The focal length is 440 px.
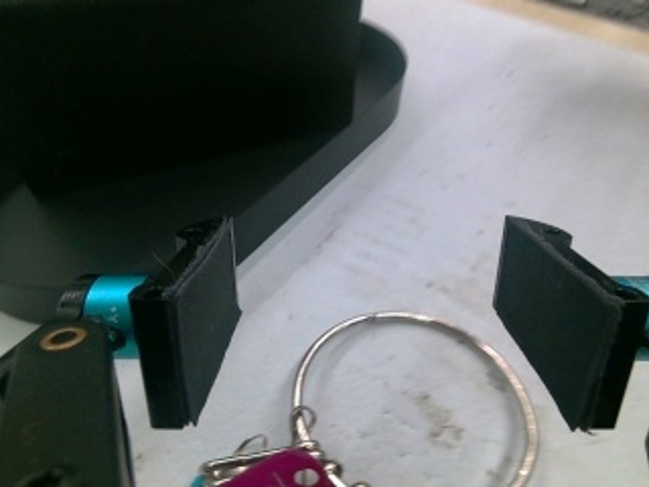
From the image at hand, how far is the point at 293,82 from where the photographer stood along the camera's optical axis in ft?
0.818

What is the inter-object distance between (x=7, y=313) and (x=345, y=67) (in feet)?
0.686

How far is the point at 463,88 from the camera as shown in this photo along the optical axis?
0.331 m

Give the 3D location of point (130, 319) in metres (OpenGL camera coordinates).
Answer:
(-0.034, -0.013, -0.077)

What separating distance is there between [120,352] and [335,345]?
4.57 inches

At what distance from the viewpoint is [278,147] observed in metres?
0.272

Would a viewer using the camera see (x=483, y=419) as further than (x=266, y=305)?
No

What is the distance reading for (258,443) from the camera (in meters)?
0.158

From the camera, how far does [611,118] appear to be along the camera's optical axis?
31.3 centimetres

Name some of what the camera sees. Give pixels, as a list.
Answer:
- pink tag (278, 473)

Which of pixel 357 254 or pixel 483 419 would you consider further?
pixel 357 254

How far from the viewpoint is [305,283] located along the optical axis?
20.5 centimetres

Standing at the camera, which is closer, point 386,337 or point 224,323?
point 224,323

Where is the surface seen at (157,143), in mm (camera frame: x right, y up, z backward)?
(-91, 54, -239)

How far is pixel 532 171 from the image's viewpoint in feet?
0.879

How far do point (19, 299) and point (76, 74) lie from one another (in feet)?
0.336

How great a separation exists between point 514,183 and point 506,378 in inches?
5.05

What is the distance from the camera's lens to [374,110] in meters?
0.257
